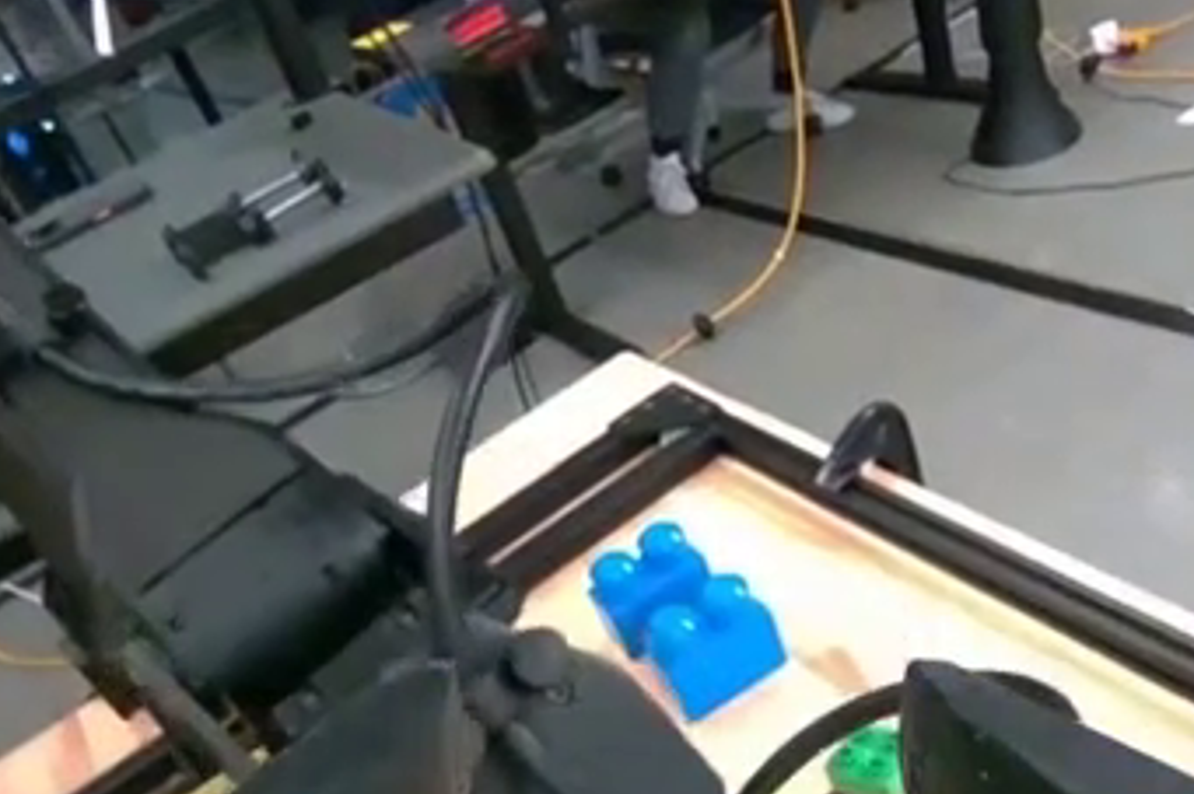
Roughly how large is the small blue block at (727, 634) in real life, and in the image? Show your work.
Physical size: about 6.3 cm
Endpoints: (663, 675), (767, 610)
Apparent size = sqrt((767 - 663)^2 + (675 - 610)^2) = 123 px
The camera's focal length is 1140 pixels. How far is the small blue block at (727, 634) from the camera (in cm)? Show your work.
Distance from the camera = focal length * physical size / apparent size = 1140 * 6.3 / 123 = 58.4 cm
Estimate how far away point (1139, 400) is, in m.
2.033
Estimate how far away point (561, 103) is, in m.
3.529
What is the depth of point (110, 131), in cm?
347.9
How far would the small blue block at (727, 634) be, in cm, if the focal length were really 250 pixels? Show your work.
Distance from the camera = focal length * physical size / apparent size = 250 * 6.3 / 123 = 12.8 cm
